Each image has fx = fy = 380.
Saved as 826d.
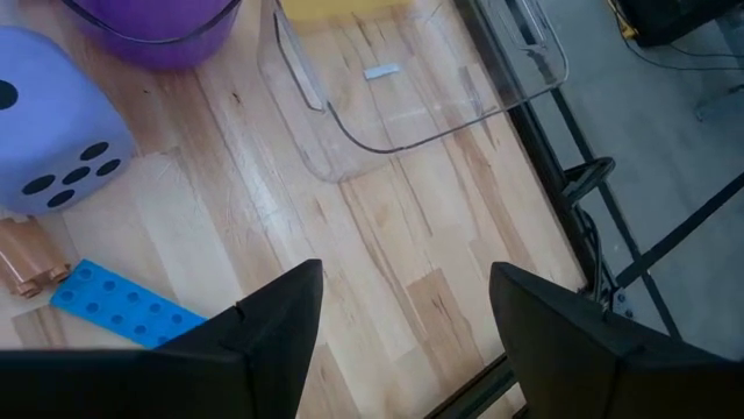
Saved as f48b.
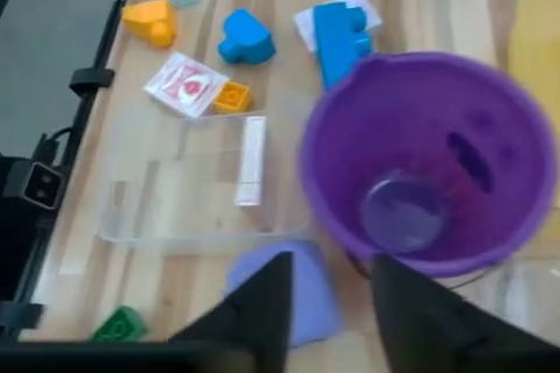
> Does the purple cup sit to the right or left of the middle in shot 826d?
left
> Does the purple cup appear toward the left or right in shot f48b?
right
